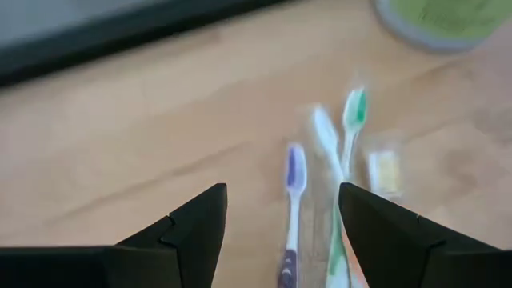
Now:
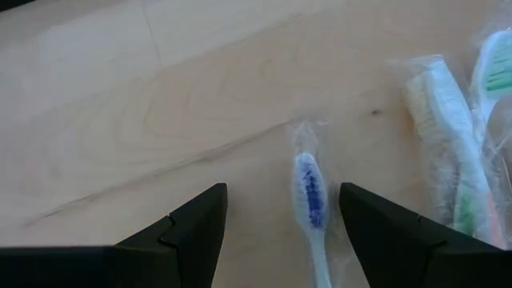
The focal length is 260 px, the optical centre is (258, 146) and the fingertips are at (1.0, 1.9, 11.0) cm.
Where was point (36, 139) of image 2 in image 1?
[59, 162]
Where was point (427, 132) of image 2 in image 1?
[314, 150]
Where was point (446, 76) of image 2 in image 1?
[324, 116]
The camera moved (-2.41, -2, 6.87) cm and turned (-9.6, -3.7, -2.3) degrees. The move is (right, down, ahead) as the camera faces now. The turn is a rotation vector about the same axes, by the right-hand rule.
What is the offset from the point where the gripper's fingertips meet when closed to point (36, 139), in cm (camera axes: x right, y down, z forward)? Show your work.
Match in image 1: (59, 162)
Lens distortion: small
With the camera's turn undone = (59, 162) rotated by (9.6, 3.7, 2.3) degrees = (84, 111)
Disparity in x = 84 - 36 = 48 px
Pixels from centre = 84 - 258 = -174 px
Depth = (focal length * move right - pixels from centre * move ahead) / disparity = (260 * (-2.41) - (-174) * 6.87) / 48 = (-626.6 - (-1195.38)) / 48 = 568.78 / 48 = 11.8 cm
Right of the camera = (x - centre x) * depth / focal length = (36 - 258) * 11.8 / 260 = -10.1 cm
Down from the camera = (y - centre y) * depth / focal length = (139 - 146) * 11.8 / 260 = -0.3 cm
Offset = (right, down, depth) - fingertips = (-10.1, -0.3, 11.8) - (1.0, 1.9, 11.0) = (-11.1, -2.2, 0.8) cm
Would closing now pinch that exact spot? no
